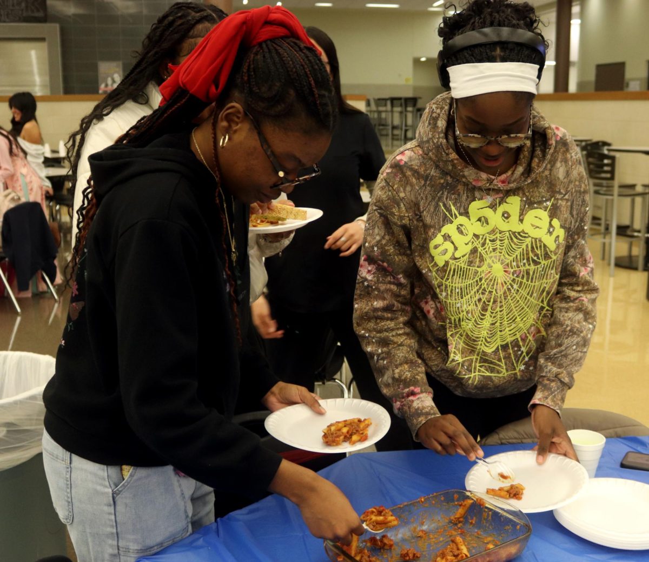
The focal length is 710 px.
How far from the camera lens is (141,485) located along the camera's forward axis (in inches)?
41.8

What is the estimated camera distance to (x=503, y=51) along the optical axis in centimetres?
134

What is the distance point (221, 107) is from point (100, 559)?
2.36ft

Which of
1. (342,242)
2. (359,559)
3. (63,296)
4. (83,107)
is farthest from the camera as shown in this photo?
(83,107)

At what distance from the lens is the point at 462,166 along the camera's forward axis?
1456mm

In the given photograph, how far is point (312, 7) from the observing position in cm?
1483

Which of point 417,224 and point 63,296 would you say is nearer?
point 417,224

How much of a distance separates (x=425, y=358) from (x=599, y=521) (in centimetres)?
50

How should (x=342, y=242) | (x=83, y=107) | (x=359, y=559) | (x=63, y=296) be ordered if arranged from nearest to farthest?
(x=359, y=559) → (x=342, y=242) → (x=63, y=296) → (x=83, y=107)

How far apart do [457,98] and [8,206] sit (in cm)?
445

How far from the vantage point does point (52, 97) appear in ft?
32.5

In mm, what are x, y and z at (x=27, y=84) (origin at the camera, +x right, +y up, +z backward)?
(-5014, 3321, -11969)

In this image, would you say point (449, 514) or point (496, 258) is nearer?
point (449, 514)

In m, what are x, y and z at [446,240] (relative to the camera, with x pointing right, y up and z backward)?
(0.25, 0.08, -1.45)

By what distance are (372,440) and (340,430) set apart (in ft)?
0.26

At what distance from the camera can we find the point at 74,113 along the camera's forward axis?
10055 millimetres

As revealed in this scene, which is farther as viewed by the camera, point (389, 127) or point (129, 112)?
point (389, 127)

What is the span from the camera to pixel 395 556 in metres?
1.08

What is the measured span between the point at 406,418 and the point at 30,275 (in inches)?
176

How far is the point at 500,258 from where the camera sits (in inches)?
57.5

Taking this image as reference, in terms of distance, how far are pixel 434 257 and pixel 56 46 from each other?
11802mm

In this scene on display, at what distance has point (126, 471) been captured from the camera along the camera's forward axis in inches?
41.6

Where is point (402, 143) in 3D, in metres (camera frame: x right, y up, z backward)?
(1.58, 2.81, -14.44)
